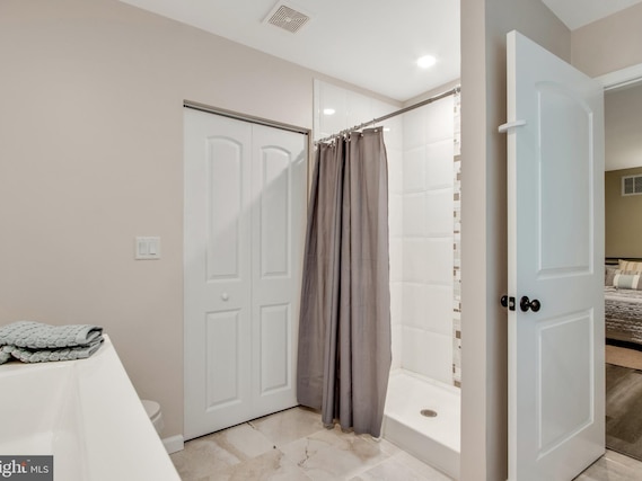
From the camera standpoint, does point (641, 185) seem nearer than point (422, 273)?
No

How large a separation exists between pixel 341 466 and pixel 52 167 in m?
1.99

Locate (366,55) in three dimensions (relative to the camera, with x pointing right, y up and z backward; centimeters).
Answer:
(30, 120, -233)

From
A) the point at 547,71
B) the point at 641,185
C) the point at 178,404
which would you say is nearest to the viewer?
the point at 547,71

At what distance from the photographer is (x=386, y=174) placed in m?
2.06

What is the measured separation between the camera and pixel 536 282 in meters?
1.46

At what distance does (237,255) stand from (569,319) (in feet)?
5.99

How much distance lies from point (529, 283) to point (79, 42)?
232 centimetres

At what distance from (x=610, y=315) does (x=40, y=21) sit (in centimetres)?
516

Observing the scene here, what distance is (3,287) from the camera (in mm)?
1613

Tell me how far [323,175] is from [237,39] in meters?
0.95

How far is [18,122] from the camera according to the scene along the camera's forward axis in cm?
164

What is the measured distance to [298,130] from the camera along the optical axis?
2.53 meters

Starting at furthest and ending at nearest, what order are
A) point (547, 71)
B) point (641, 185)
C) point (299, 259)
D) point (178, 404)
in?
point (641, 185) → point (299, 259) → point (178, 404) → point (547, 71)

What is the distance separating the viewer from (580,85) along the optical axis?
1.71m

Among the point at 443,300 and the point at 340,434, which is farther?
the point at 443,300

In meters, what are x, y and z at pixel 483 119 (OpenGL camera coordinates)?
(0.70, 0.52, -1.51)

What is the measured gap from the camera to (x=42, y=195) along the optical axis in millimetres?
1689

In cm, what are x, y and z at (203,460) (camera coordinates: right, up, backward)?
(-61, -115, -191)

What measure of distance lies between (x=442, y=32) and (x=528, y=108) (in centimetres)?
89

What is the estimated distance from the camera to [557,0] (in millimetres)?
1770

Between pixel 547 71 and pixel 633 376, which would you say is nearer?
pixel 547 71

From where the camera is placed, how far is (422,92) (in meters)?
2.87
